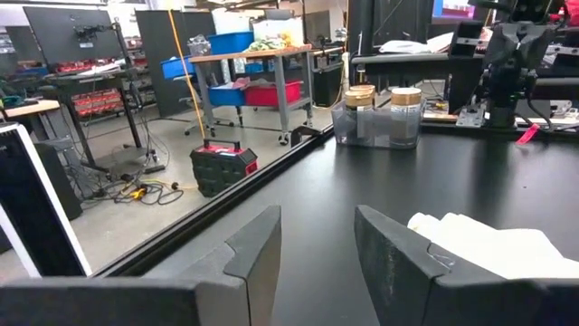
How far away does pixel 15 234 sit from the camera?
0.957 metres

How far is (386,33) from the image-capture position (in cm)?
118.1

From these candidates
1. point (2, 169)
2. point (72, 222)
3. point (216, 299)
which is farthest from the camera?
point (72, 222)

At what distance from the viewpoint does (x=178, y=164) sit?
120.63 inches

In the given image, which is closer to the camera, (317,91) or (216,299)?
(216,299)

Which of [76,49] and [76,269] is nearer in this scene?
[76,269]

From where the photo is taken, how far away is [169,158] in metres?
3.226

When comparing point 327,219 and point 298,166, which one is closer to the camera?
point 327,219

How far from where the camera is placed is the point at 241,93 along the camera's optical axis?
11.213ft

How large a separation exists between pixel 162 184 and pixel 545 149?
269.0cm

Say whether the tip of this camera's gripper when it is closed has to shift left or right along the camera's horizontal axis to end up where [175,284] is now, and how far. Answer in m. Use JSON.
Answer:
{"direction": "left", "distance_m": 0.024}

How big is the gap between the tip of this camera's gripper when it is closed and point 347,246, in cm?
26.3

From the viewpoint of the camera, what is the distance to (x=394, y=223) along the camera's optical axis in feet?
0.290

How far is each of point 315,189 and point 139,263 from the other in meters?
0.279

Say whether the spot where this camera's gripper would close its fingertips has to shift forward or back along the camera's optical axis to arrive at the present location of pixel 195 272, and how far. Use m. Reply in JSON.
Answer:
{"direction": "back", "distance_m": 0.049}

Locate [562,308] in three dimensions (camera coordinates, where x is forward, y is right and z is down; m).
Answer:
(0.035, 0.033, 0.017)

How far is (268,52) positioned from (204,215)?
265.9 centimetres

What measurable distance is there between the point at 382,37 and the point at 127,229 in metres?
1.975

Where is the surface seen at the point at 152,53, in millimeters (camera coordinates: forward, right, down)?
(4300, -2064, -1650)

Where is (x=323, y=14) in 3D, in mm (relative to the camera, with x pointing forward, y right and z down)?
(5180, 555, -2690)

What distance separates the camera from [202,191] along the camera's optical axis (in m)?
2.327

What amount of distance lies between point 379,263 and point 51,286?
72 mm

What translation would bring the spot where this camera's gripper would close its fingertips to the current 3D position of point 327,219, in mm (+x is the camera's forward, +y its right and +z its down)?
(302, 39, 56)

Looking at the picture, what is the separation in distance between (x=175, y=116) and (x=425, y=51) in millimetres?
4538

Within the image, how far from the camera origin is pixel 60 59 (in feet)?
7.887

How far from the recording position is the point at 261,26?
3069 mm

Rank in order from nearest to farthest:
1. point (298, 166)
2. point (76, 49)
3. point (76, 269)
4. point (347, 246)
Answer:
point (347, 246)
point (298, 166)
point (76, 269)
point (76, 49)
